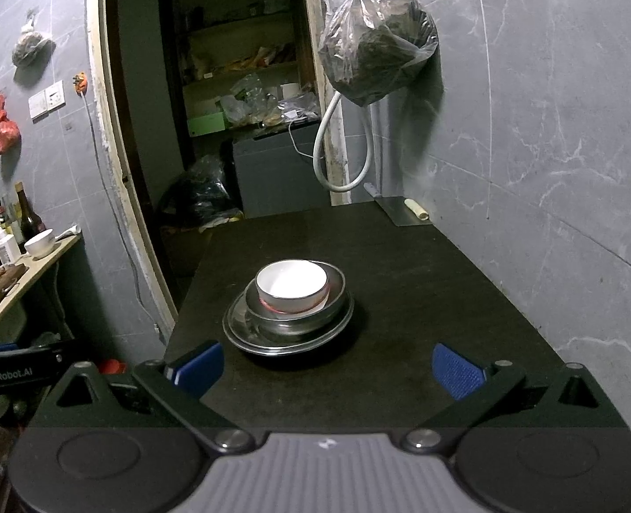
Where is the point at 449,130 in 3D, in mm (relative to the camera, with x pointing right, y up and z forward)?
(229, 218, 501)

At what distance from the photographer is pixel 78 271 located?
1.028 metres

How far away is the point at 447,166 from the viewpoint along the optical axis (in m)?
0.542

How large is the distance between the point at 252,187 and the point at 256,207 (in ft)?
0.316

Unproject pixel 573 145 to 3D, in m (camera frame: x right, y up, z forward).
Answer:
(0.255, 0.114, 0.237)

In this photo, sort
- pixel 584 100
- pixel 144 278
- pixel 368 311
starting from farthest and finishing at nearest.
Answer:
pixel 144 278, pixel 368 311, pixel 584 100

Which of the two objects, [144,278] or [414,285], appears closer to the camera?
[414,285]

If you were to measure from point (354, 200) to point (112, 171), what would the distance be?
2.709 ft

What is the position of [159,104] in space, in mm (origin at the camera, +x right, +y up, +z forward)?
(-1023, 990, 1795)

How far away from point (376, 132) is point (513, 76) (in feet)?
2.131

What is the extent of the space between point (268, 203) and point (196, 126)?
0.976 meters

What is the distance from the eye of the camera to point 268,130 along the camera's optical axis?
4.633 ft

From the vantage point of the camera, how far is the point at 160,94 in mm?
1775

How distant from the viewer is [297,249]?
0.619m

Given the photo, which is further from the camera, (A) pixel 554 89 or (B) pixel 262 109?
(B) pixel 262 109

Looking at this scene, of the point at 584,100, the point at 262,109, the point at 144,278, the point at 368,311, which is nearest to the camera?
the point at 584,100

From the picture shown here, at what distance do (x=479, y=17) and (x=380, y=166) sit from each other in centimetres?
65.1

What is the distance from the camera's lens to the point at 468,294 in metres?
0.427

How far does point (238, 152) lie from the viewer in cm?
131.0

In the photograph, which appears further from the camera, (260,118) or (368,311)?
(260,118)

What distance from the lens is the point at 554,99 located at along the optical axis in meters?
0.244

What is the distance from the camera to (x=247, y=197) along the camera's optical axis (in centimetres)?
140.6

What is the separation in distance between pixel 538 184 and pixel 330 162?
2.550 ft
